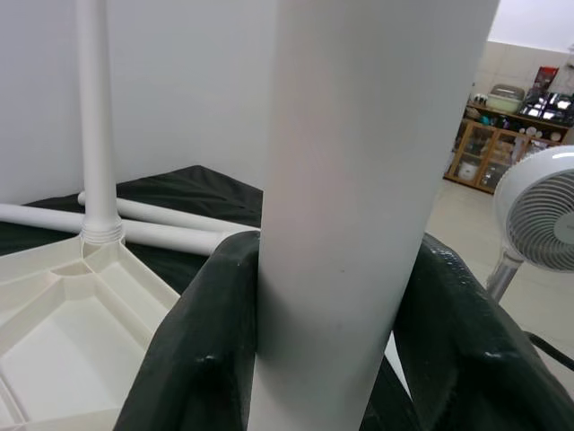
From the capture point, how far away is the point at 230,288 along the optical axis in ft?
0.219

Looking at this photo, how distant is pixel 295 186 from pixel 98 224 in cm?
41.8

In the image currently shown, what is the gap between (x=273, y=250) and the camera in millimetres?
70

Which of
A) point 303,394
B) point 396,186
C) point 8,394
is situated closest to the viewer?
point 396,186

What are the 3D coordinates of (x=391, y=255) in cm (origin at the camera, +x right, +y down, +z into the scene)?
(1.7, 0.7, 6.6)

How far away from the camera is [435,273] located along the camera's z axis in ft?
0.230

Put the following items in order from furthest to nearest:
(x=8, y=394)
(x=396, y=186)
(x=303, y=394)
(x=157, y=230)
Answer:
(x=157, y=230)
(x=8, y=394)
(x=303, y=394)
(x=396, y=186)

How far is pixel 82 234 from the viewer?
16.24 inches

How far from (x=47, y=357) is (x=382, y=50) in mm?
358

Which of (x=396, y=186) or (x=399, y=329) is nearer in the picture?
(x=396, y=186)

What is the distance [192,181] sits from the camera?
2.414 feet

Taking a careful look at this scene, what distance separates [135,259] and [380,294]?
396 millimetres

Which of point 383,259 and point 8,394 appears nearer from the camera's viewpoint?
point 383,259

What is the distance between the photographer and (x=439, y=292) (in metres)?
0.067

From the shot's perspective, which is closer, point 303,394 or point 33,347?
point 303,394

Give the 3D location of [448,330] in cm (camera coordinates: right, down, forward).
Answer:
(2.6, 1.9, 6.1)

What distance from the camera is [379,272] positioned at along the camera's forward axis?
6.6cm

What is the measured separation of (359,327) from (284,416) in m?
0.032

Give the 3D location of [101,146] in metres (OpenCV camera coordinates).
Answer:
(-0.213, -0.078, 0.403)

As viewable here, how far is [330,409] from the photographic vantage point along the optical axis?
3.24 inches

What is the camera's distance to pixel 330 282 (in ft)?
0.218

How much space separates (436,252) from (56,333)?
359 mm
